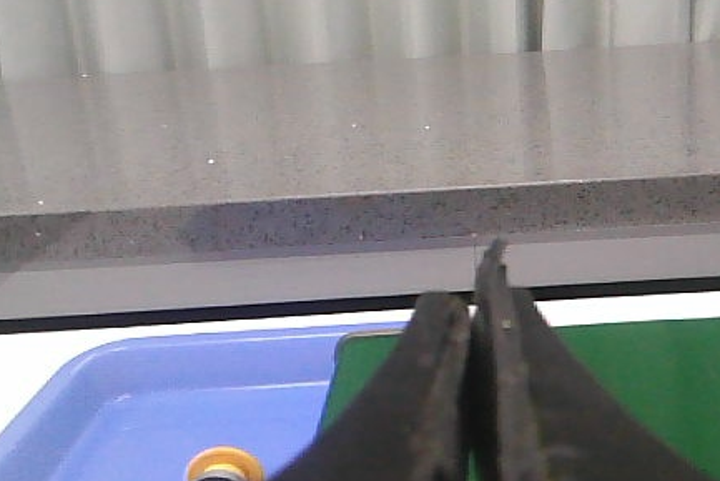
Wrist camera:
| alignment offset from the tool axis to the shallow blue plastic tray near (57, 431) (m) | left 0.222, then down 0.227 |
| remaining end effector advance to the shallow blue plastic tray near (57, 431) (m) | 0.278 |
